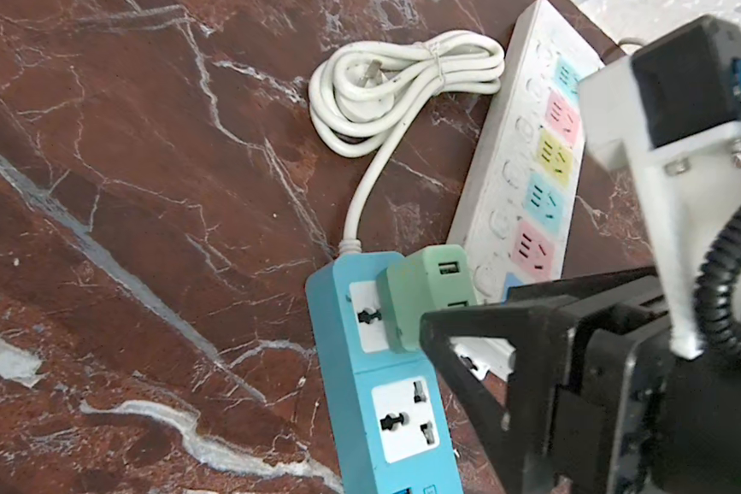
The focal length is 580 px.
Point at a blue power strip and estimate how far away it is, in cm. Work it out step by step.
Location: (401, 477)
Edge pixels: (336, 444), (445, 421)
Span in pixels = √((445 − 336)² + (444 − 421)²) = 111 px
Physical span ≈ 5.6 cm
Depth = focal length × physical span ÷ span in pixels = 580 × 5.6 ÷ 111 = 29.3 cm
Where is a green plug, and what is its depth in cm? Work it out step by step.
Location: (424, 285)
Edge pixels: (383, 308), (472, 286)
Span in pixels = √((472 − 383)² + (308 − 286)²) = 92 px
Physical span ≈ 4.4 cm
Depth = focal length × physical span ÷ span in pixels = 580 × 4.4 ÷ 92 = 27.7 cm
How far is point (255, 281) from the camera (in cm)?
29.4
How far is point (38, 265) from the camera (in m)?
0.24
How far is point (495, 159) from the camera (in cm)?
38.8
